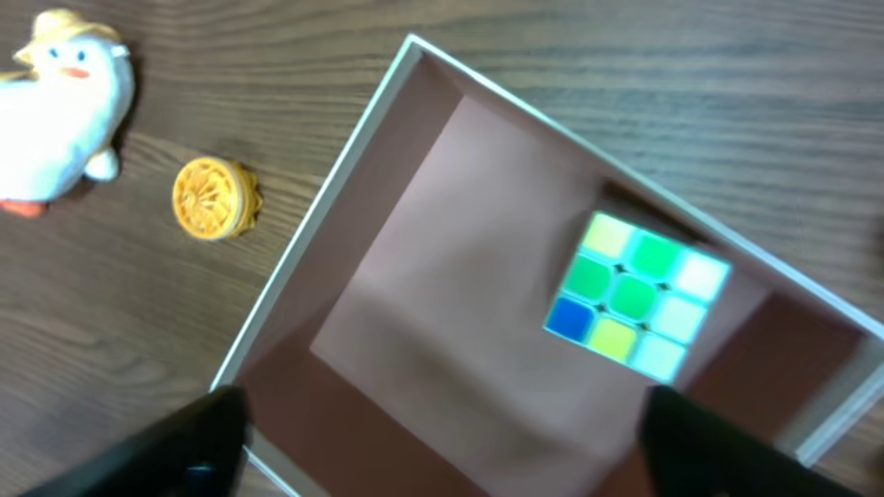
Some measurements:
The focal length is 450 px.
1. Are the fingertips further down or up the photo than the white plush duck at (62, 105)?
Down.
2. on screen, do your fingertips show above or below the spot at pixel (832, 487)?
Above.
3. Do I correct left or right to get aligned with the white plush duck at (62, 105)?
Left.
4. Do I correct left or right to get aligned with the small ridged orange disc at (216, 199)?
Left.
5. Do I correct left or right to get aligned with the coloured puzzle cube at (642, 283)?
Right.
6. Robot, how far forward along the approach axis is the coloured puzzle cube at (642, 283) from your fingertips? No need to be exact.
3 inches.
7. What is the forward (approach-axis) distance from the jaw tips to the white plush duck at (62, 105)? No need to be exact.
9 inches.
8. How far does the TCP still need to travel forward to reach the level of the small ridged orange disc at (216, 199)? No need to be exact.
8 inches.
